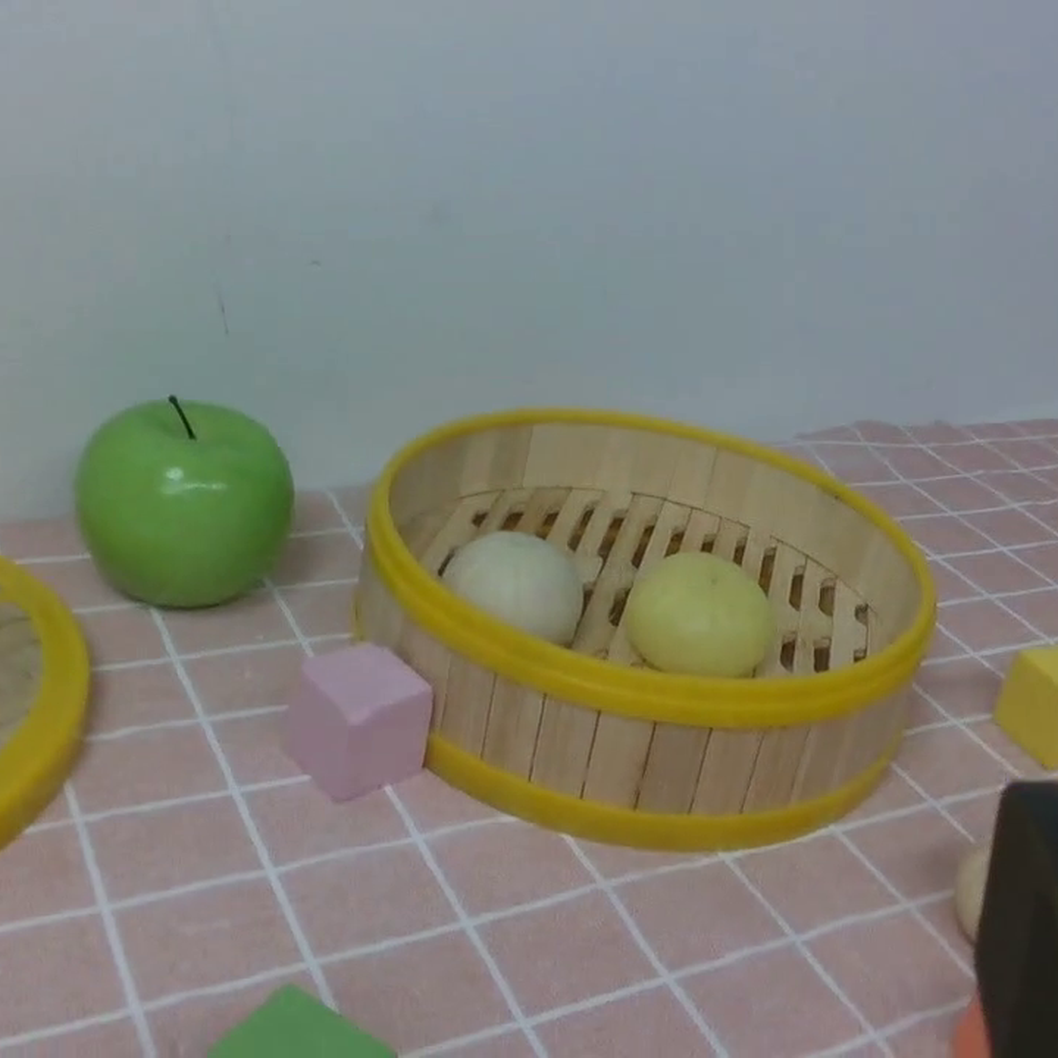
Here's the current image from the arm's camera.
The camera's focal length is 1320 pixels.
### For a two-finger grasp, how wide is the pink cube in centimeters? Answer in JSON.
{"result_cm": 5.2}

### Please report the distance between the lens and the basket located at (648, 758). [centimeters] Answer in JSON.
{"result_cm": 42.3}

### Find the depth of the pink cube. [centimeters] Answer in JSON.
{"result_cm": 42.4}

